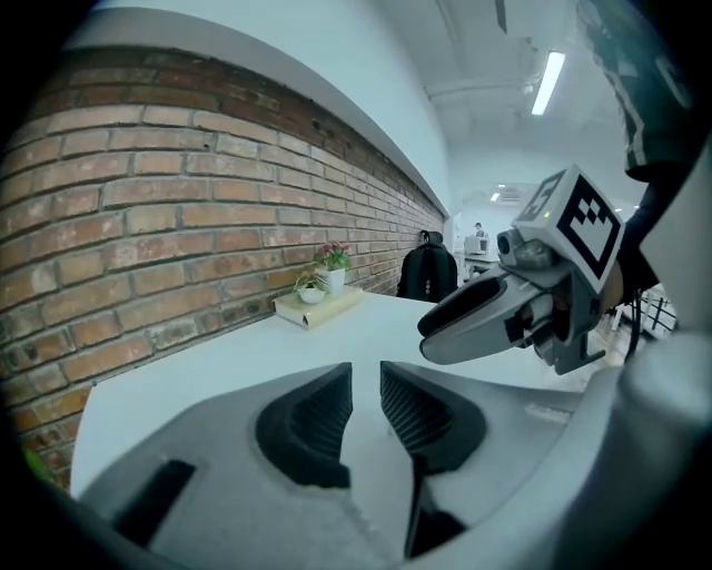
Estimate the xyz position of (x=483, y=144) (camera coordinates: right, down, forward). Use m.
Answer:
(2.308, -2.625, 2.226)

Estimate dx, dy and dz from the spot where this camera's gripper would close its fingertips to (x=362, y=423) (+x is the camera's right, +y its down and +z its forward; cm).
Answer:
(-0.8, 11.1, 5.0)

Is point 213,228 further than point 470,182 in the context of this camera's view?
No

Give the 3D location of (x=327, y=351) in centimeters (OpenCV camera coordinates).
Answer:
(-6.3, 12.8, 29.2)

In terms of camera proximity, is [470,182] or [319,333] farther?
[470,182]

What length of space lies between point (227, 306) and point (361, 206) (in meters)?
0.650

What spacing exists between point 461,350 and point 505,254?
0.104 meters

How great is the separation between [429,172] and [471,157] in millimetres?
2396

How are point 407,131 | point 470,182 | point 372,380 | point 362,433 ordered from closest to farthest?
point 362,433 < point 372,380 < point 407,131 < point 470,182

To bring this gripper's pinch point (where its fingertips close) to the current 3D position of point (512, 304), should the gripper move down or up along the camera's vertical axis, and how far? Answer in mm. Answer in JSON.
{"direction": "up", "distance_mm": 38}

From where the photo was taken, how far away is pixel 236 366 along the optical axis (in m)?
0.231

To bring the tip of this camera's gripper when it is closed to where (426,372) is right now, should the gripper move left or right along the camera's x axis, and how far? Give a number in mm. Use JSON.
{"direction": "right", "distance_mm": 28}

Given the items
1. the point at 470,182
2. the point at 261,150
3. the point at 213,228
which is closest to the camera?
the point at 213,228

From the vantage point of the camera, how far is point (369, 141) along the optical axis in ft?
2.184

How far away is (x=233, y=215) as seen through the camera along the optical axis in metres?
0.319

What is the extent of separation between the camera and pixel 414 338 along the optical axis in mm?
325

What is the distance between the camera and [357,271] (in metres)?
0.762

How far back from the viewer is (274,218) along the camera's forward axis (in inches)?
16.10

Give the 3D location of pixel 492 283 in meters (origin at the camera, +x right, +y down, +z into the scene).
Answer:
(0.129, 0.002, 0.142)

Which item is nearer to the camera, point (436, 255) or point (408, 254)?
point (436, 255)

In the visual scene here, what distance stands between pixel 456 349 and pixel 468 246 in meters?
2.803

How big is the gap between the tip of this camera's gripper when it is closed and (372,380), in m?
0.150

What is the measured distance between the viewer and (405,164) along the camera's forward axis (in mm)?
898

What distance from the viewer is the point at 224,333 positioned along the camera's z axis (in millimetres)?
322

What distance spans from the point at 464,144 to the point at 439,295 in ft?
11.891

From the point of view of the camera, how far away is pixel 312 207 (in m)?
0.509

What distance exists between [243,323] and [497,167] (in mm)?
4023
